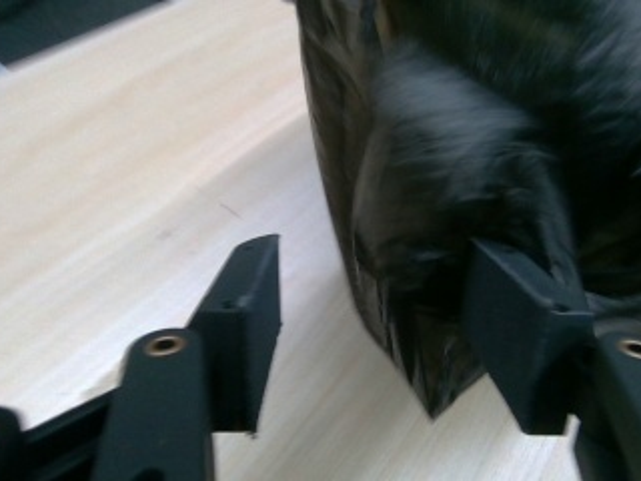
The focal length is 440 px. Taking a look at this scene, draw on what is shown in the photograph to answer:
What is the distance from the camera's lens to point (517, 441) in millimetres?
230

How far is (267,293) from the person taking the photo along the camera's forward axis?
0.300 feet

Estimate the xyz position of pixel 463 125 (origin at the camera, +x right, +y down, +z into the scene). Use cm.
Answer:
(3.6, -2.9, 10.9)

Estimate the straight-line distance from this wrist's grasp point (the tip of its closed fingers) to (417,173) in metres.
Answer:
0.028

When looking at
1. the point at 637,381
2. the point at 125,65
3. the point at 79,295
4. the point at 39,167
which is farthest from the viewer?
the point at 125,65

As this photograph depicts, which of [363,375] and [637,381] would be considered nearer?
[637,381]

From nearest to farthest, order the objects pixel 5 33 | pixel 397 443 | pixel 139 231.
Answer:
pixel 397 443
pixel 139 231
pixel 5 33

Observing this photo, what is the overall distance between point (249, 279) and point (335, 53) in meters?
0.061

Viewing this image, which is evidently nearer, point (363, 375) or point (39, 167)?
point (363, 375)

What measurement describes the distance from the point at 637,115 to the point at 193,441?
123 millimetres

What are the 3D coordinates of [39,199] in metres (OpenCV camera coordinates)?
(-0.204, -0.030, 0.320)

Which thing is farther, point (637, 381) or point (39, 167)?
point (39, 167)

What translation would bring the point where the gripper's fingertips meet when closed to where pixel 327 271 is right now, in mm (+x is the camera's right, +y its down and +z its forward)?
(-8, 13, 176)

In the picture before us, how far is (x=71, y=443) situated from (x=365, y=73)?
0.340ft

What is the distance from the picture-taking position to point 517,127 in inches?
4.29

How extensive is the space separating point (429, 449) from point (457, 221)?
18.0 cm

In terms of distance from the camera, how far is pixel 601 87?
105 millimetres

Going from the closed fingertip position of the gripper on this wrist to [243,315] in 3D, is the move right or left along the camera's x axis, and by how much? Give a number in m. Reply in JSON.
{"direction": "left", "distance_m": 0.027}

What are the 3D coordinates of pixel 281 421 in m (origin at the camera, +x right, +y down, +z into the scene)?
(-0.021, 0.097, 0.234)

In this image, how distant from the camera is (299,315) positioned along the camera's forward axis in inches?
10.63

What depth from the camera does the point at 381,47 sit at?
0.115 meters

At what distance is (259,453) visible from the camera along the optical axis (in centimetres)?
22.4

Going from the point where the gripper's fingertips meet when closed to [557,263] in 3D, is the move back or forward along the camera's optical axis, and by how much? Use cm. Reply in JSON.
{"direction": "back", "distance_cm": 2.4}

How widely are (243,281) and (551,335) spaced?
5.6 cm

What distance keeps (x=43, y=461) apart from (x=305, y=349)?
0.201 m

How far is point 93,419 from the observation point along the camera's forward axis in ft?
0.215

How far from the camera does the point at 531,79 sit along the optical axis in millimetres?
107
